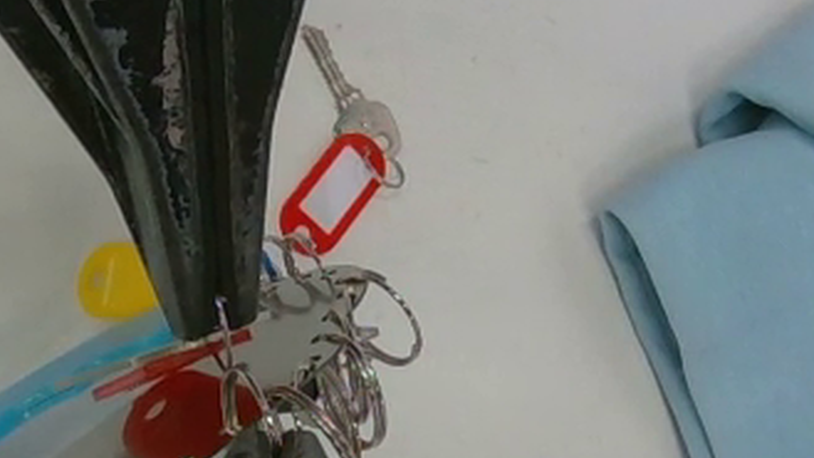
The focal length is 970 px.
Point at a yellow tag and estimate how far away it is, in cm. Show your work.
Position in the image: (112, 280)
Endpoints: (98, 249), (126, 318)
Apparent size = √((126 − 98)² + (318 − 249)²) = 74 px
Physical size ≈ 2.2 cm
Distance from the camera = focal length × physical size / apparent size = 970 × 2.2 / 74 = 28.8 cm
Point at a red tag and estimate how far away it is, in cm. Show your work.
Position in the image: (337, 186)
Endpoints: (310, 172), (359, 210)
Apparent size = √((359 − 310)² + (210 − 172)²) = 62 px
Physical size ≈ 2.1 cm
Distance from the camera = focal length × physical size / apparent size = 970 × 2.1 / 62 = 32.9 cm
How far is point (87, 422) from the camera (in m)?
0.276
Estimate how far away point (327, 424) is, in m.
0.176
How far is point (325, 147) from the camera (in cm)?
32.2
